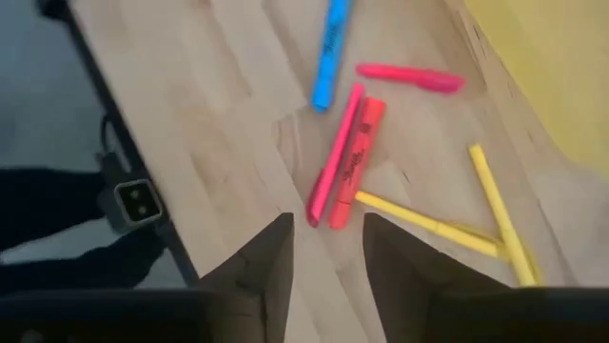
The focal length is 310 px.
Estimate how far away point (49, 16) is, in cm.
35.3
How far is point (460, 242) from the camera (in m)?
0.262
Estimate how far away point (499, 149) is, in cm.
25.2
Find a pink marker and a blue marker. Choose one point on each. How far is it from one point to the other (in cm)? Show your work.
Pink marker: at (316, 205), depth ≈ 28.6 cm
Blue marker: at (326, 58), depth ≈ 26.2 cm
Offset in the image plane ≈ 12.8 cm
Depth offset = 28.6 - 26.2 = 2.4 cm
Straight-line distance = sqrt(offset in the image plane^2 + depth offset^2) = sqrt(12.8^2 + 2.4^2) = 13.0 cm
